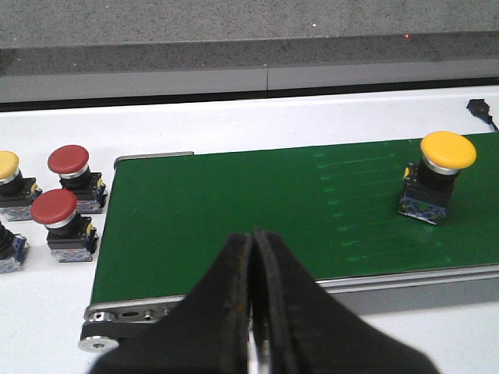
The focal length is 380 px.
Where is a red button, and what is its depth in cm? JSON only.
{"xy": [68, 159], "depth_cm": 37.4}
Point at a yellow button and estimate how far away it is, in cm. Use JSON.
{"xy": [446, 148], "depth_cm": 29.6}
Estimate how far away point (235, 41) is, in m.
0.49
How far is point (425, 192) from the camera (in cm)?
31.4
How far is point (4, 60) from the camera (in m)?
0.49
